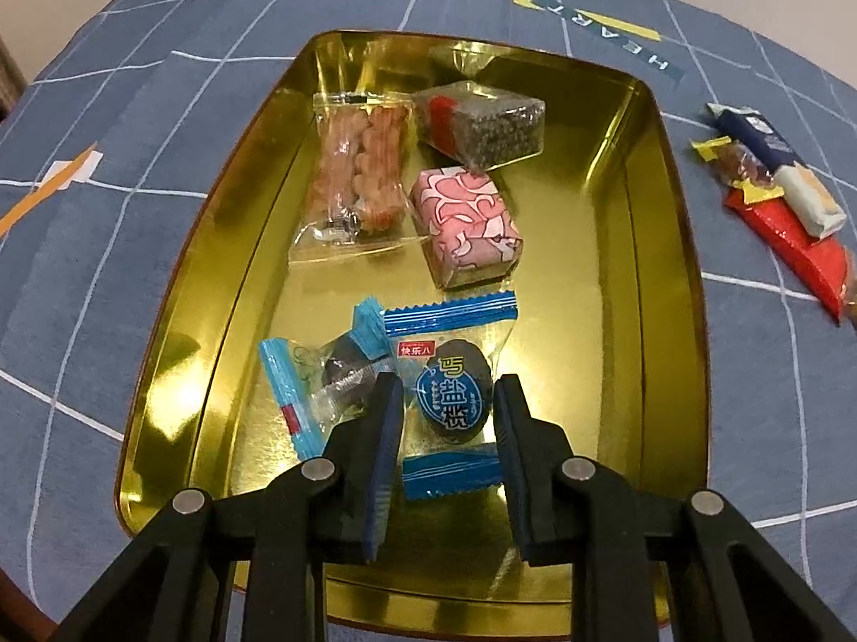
Q1. Suppose someone exchanges the positions of the red packet at 817,263 and the pink packet at 472,244; where would the red packet at 817,263 sit relative to the pink packet at 472,244 in the photo, right or left?
A1. Left.

Q2. A point further along the ray from the red packet at 817,263 past the pink packet at 472,244 lies on which side of the pink packet at 472,244, right or left?
A2. Left.

